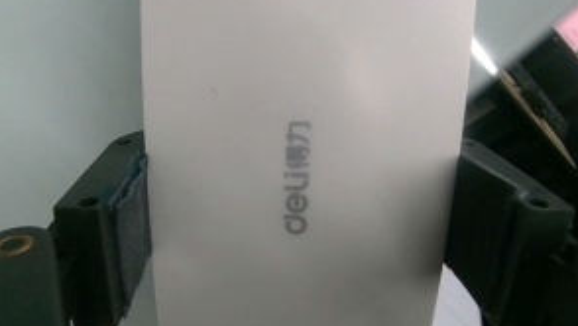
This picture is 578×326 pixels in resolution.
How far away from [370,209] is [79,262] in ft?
0.190

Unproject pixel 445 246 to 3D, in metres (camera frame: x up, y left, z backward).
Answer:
(-0.018, -0.034, -0.097)

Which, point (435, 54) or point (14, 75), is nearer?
point (435, 54)

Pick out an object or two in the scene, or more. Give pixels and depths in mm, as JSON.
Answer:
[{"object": "white eraser", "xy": [309, 138], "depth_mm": 89}]

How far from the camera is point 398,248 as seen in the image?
0.313 feet

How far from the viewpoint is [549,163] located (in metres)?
1.136

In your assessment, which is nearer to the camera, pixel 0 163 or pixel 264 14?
pixel 264 14

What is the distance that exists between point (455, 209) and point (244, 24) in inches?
2.30

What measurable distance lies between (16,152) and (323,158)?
15.1 cm

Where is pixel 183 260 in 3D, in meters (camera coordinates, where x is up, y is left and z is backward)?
(-0.022, 0.024, -0.095)

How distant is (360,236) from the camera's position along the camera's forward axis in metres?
0.094

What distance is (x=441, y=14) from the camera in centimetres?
8.6

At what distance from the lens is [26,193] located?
0.557 feet

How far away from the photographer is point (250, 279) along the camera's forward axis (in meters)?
0.096

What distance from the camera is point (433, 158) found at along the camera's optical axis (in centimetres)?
9.2

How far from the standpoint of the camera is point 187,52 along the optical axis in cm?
8.4

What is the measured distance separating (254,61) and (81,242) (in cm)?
4.7

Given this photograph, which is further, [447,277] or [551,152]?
[551,152]
